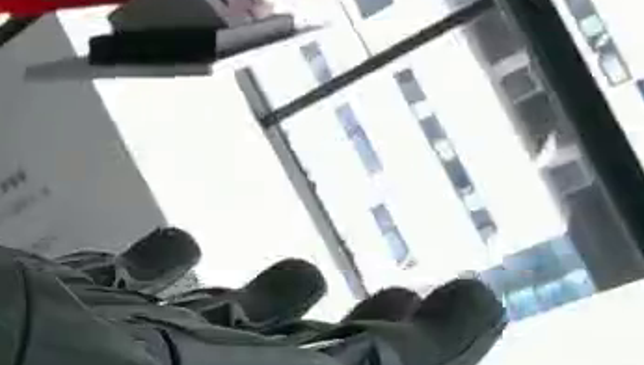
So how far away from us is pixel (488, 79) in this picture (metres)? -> Pixel (488, 79) appears at a camera distance of 3.776 metres.
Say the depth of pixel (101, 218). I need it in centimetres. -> The range from the camera to pixel (101, 218) is 362.6 centimetres.
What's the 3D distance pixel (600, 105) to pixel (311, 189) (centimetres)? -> The 3D distance between pixel (600, 105) and pixel (311, 189) comes to 158.2 centimetres.
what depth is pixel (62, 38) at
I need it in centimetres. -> Looking through the camera, pixel (62, 38) is about 343.9 centimetres away.
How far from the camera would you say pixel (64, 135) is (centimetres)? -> Pixel (64, 135) is at a depth of 361.3 centimetres.
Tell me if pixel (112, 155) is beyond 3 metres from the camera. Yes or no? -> yes
